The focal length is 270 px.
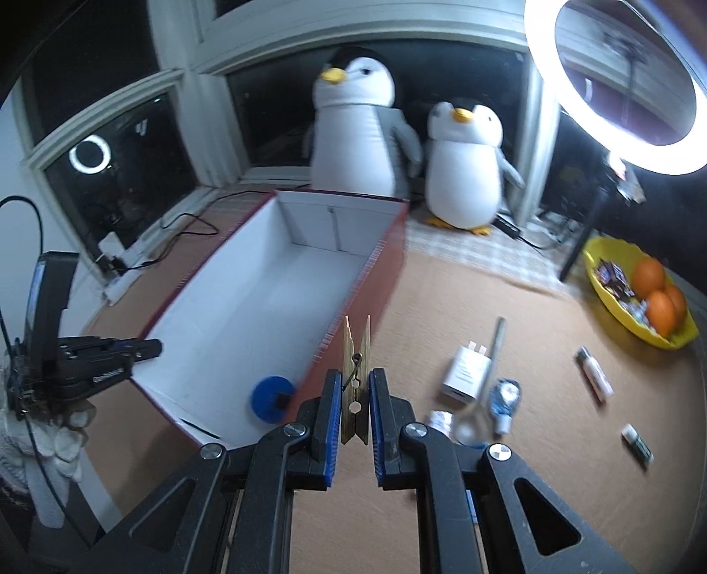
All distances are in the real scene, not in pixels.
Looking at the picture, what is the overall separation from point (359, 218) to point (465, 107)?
0.728ft

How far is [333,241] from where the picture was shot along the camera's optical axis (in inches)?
15.29

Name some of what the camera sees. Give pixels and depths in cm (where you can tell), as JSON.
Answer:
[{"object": "white tube", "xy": [594, 369]}, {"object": "small clear bottle", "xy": [506, 400]}, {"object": "wooden clothespin", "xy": [356, 375], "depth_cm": 11.4}, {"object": "blue disc", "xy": [270, 398], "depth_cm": 25.4}, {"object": "yellow bowl", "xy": [619, 318]}, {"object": "box", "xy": [248, 300], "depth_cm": 35.6}]

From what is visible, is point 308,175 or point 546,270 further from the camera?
point 308,175

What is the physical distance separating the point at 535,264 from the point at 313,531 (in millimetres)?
447

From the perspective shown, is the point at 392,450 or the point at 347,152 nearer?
the point at 392,450

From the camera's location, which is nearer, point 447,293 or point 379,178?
point 447,293

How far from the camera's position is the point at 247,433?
0.245 meters

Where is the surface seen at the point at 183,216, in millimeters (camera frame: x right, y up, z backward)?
(-432, 229, -564)

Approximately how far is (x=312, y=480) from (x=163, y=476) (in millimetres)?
293

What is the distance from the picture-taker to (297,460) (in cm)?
6.9

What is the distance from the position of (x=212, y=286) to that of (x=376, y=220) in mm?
217

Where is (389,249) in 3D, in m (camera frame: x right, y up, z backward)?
(0.035, 0.058, -0.271)

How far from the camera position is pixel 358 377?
0.373 ft

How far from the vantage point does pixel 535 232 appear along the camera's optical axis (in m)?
0.396

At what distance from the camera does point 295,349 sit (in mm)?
304

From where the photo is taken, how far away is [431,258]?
1.234ft

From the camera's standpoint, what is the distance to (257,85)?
0.440 metres
